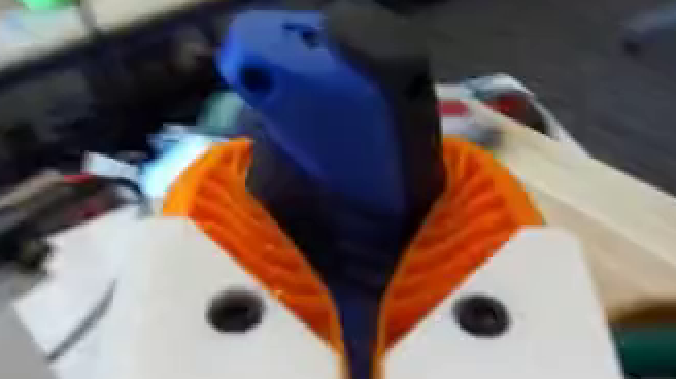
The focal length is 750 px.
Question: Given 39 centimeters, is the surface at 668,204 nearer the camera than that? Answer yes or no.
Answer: No.

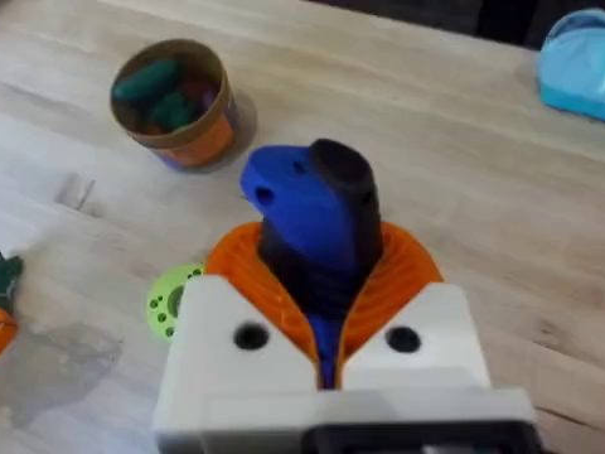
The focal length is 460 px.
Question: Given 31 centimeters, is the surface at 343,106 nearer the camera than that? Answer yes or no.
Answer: No.

